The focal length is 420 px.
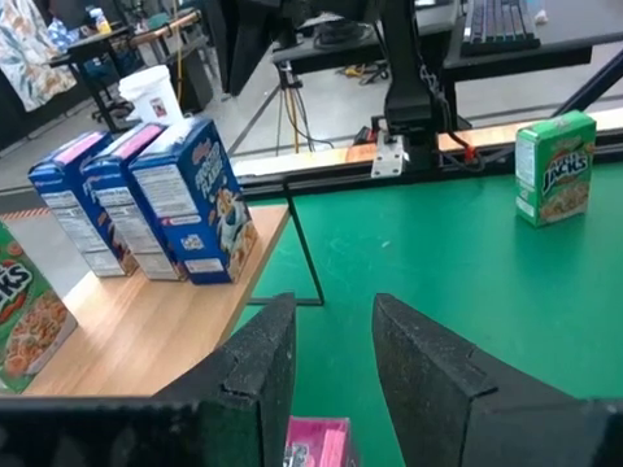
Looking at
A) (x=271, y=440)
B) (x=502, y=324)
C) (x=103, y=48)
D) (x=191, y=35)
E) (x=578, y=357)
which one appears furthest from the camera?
(x=191, y=35)

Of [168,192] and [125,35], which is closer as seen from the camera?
[168,192]

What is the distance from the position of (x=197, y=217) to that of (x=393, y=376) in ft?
0.839

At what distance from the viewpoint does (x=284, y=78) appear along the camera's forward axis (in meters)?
1.207

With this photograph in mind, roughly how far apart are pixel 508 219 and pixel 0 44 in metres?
5.664

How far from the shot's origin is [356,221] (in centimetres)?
65.1

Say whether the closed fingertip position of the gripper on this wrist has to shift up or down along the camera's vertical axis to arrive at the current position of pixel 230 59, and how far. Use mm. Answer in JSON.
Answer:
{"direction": "up", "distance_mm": 153}

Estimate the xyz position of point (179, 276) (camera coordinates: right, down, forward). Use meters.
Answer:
(-0.118, 0.039, 0.373)

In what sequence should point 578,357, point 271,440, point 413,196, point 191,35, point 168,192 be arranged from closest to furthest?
point 271,440 < point 168,192 < point 578,357 < point 413,196 < point 191,35

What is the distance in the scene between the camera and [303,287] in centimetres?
55.9

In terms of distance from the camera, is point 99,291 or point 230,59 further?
point 99,291

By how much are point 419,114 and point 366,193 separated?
155mm

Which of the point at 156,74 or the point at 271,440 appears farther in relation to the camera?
the point at 156,74

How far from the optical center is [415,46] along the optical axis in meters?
0.559

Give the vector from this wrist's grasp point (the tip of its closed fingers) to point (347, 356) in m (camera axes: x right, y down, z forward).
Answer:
(0.032, 0.112, 0.342)

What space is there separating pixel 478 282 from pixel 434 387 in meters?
0.462

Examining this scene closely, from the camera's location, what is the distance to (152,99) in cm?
361.1

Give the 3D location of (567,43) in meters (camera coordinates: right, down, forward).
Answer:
(0.551, -0.410, 0.920)

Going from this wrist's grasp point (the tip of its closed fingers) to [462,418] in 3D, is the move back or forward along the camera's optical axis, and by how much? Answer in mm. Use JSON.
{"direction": "back", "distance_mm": 49}

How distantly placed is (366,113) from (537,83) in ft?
3.825

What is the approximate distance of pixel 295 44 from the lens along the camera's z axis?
115.2 centimetres

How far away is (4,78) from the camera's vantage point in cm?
450.8

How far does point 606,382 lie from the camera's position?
369 millimetres

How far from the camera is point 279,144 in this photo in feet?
10.158

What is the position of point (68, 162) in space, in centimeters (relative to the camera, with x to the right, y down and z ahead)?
(-20.5, -6.0, 34.5)

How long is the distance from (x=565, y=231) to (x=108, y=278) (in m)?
0.532

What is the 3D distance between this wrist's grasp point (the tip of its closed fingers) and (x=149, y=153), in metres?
0.240
